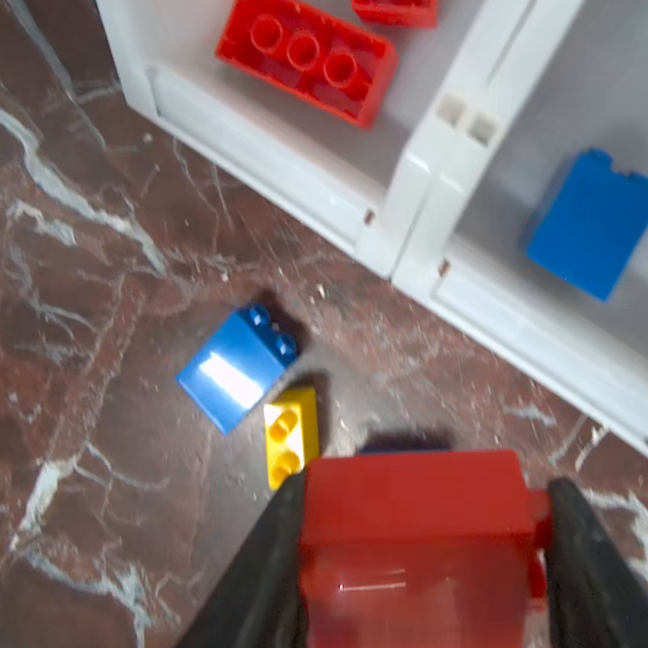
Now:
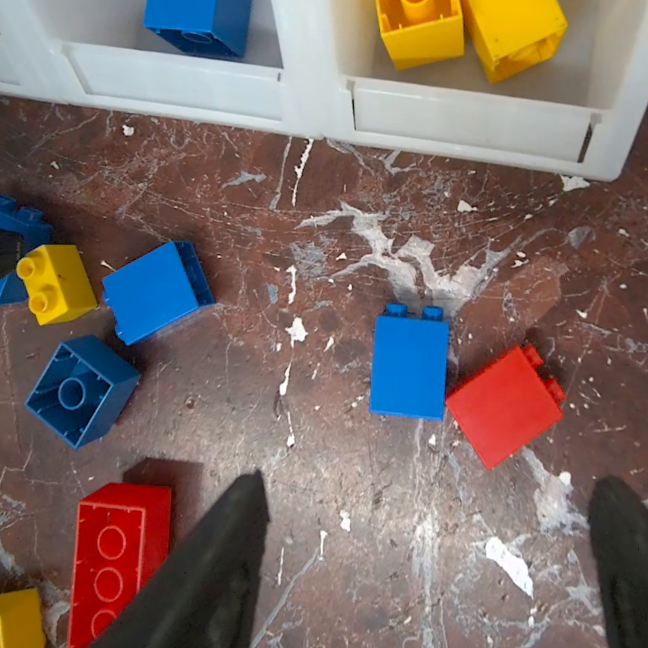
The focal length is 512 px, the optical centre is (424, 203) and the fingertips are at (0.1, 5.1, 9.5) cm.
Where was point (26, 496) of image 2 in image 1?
[184, 612]
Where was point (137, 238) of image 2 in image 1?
[386, 415]
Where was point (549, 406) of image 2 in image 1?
out of view
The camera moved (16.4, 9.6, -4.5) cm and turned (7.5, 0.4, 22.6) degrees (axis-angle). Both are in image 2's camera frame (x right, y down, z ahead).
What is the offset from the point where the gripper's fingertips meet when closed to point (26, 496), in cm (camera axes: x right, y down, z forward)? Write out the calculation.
Match in image 1: (184, 612)
Lens distortion: small
Corrected for the turn = (184, 612) rotated by (-7.5, -0.4, -22.6) degrees = (361, 810)
Shift in x = 361 - 26 = 335 px
Pixels from centre = 361 - 424 = -63 px
Depth = (focal length * move right - pixels from centre * move ahead) / shift = (512 * 16.4 - (-63) * (-4.5)) / 335 = (8396.8 - 283.5) / 335 = 8113.3 / 335 = 24.2 cm
Right of the camera ≈ -18.9 cm
Down from the camera ≈ 12.9 cm
From the fingertips = (right, down, depth) - fingertips = (-18.9, 12.9, 24.2) - (0.1, 5.1, 9.5) = (-19.0, 7.8, 14.7) cm
If I closed now, would that point be between the fingertips? no
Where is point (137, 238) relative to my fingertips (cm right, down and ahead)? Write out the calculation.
Match in image 1: (386, 415)
Lens distortion: small
Corrected for the turn = (386, 415) rotated by (-7.5, -0.4, -22.6) degrees = (484, 496)
Shift in x = 484 - 137 = 347 px
Pixels from centre = 484 - 424 = 60 px
Depth = (focal length * move right - pixels from centre * move ahead) / shift = (512 * 16.4 - 60 * (-4.5)) / 347 = (8396.8 - (-270)) / 347 = 8666.8 / 347 = 25.0 cm
Right of the camera = (x - centre x) * depth / focal length = (137 - 424) * 25.0 / 512 = -14.0 cm
Down from the camera = (y - centre y) * depth / focal length = (238 - 203) * 25.0 / 512 = 1.7 cm
From the fingertips = (right, down, depth) - fingertips = (-14.0, 1.7, 25.0) - (0.1, 5.1, 9.5) = (-14.1, -3.4, 15.5) cm
If I closed now, would that point be between the fingertips? no
